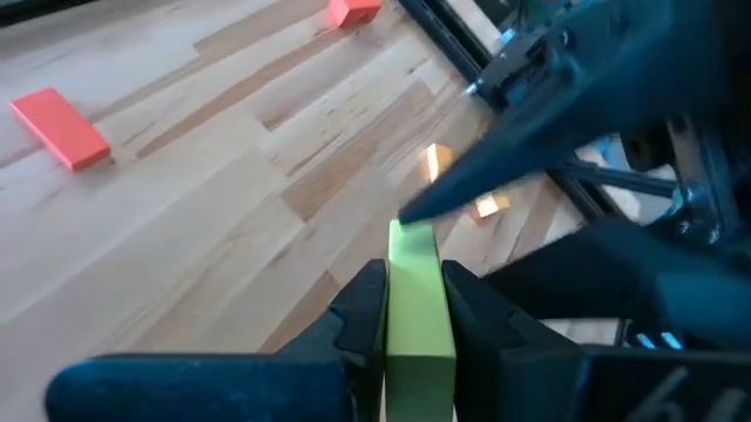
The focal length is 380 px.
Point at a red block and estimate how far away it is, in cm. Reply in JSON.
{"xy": [72, 138], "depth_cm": 28.2}
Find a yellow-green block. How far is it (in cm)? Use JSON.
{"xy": [420, 352], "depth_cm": 6.7}
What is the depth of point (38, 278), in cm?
25.8
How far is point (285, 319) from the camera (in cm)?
33.4
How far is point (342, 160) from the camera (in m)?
0.422
